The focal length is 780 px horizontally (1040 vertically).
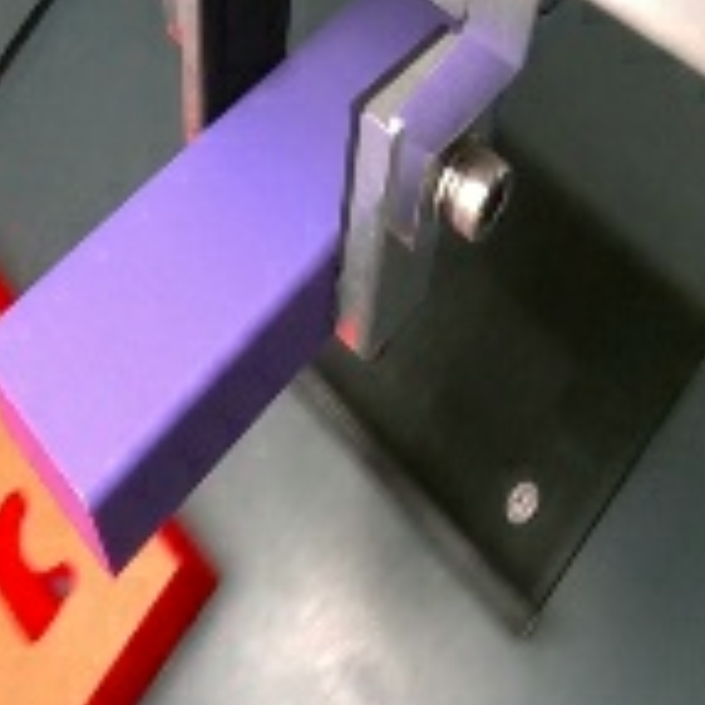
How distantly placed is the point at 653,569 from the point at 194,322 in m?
0.217

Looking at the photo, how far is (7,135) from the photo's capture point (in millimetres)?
383

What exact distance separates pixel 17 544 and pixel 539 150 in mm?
249

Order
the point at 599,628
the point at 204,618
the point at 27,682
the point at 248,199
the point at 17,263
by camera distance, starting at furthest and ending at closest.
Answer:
the point at 17,263, the point at 204,618, the point at 599,628, the point at 27,682, the point at 248,199

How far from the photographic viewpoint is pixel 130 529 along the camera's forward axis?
134 millimetres

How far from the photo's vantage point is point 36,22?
1.294 ft

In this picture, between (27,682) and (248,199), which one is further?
(27,682)

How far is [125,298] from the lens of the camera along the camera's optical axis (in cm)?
13.8

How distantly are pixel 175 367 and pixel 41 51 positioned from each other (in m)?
0.312

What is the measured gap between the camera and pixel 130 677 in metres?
0.291

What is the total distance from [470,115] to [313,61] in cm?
5.4

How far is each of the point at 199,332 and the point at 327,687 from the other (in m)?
0.195

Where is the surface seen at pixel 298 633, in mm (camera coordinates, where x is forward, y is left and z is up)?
(309, 22, -85)

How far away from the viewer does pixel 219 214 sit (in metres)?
0.149

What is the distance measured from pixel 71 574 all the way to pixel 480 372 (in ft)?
0.562

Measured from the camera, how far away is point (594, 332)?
299mm

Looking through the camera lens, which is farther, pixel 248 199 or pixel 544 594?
pixel 544 594

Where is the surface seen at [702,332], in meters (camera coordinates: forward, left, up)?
(0.275, -0.116, 0.005)

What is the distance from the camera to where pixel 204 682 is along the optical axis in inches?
12.24

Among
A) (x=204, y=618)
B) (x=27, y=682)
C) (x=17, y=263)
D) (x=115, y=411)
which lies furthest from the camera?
(x=17, y=263)

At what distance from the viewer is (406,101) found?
0.127 meters

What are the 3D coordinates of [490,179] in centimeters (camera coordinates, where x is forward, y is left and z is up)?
(12.9, -2.2, 2.1)

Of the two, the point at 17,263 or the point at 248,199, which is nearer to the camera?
the point at 248,199
